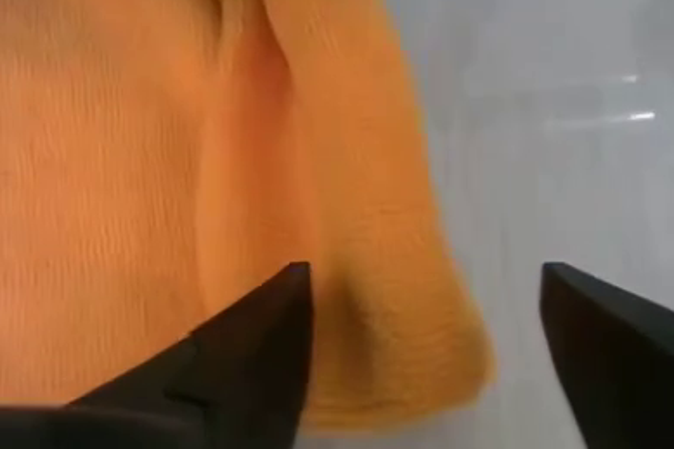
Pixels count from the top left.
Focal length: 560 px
Prompt: Which way to the towel at x=78, y=160 from the tool tip, left or right?
Response: left

Prompt: How far must the end effector move forward until its tips are level with the towel at x=78, y=160, in m? Just the number.
Response: 0.041

Prompt: Estimate the vertical offset, in the gripper's frame, from the end-effector axis to the towel at x=78, y=160. (in m)
Response: 0.017 up

